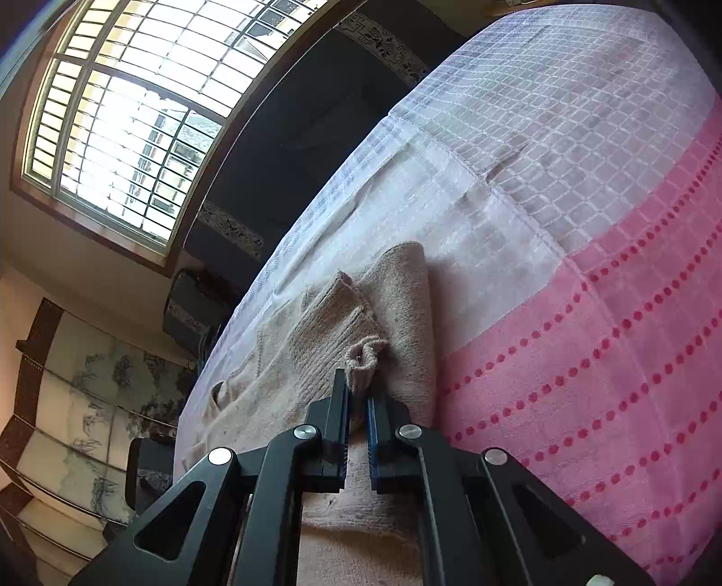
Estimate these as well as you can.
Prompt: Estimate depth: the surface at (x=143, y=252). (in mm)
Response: 1376 mm.

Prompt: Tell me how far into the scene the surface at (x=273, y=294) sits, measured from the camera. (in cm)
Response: 32.9 cm.

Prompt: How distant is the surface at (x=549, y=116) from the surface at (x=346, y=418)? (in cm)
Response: 19.0 cm.

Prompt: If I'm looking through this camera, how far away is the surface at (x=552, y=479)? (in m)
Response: 0.062 m.

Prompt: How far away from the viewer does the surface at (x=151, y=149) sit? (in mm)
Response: 1108 mm.

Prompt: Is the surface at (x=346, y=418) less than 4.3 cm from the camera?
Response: No.

